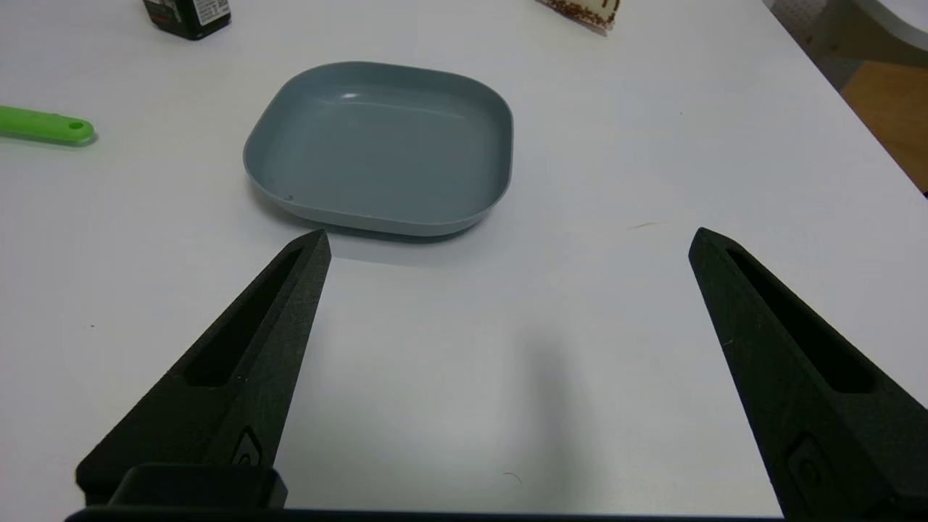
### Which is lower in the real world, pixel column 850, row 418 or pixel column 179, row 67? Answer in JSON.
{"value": "pixel column 179, row 67"}

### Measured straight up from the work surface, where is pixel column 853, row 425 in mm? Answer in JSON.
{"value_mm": 117}

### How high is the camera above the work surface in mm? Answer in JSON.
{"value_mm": 176}

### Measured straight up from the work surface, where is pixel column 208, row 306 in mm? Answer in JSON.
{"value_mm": 0}

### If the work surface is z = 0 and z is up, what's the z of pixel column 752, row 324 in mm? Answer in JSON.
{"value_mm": 105}

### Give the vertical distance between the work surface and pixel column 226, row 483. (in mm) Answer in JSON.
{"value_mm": 114}

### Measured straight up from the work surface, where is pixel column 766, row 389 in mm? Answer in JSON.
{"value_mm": 102}

